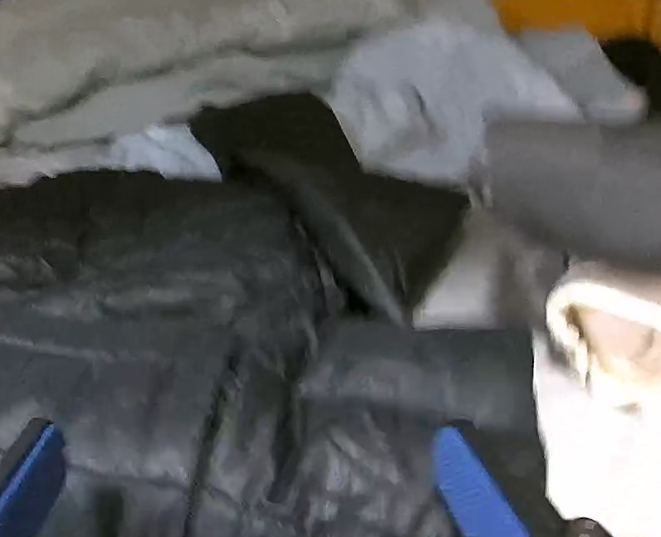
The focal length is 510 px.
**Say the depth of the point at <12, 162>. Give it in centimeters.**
59cm

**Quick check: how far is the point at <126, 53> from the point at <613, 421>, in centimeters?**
69cm

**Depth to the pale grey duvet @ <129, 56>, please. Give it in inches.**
24in

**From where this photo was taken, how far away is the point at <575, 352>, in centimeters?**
25cm

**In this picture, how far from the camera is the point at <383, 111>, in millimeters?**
559mm

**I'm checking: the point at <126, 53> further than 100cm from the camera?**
No

